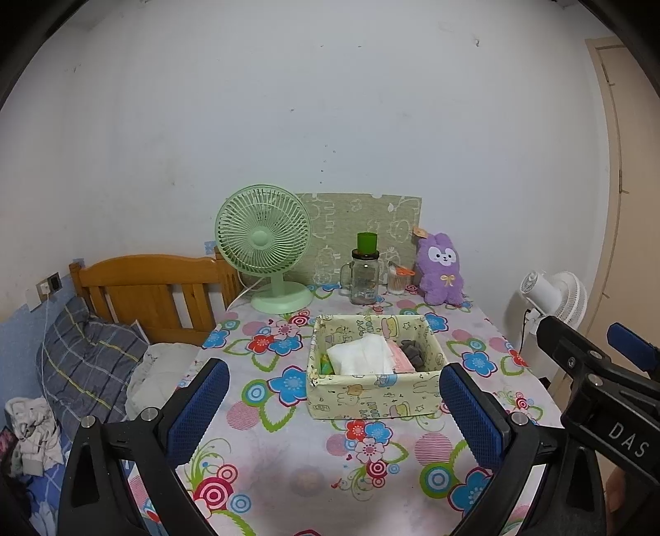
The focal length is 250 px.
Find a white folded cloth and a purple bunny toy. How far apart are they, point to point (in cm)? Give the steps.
White folded cloth: at (359, 357), depth ≈ 34.7 cm
Purple bunny toy: at (441, 270), depth ≈ 65.7 cm
Difference in the image plane ≈ 30.2 cm
Depth difference = 65.7 − 34.7 = 31.0 cm
Straight-line distance = √(difference in the image plane² + depth difference²) = √(30.2² + 31.0²) = 43.3 cm
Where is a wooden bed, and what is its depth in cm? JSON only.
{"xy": [153, 289], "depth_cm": 76.8}
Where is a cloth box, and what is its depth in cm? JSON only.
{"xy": [373, 394], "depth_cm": 31.2}
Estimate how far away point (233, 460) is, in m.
0.267
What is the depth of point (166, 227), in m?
0.708
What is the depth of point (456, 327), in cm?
56.3
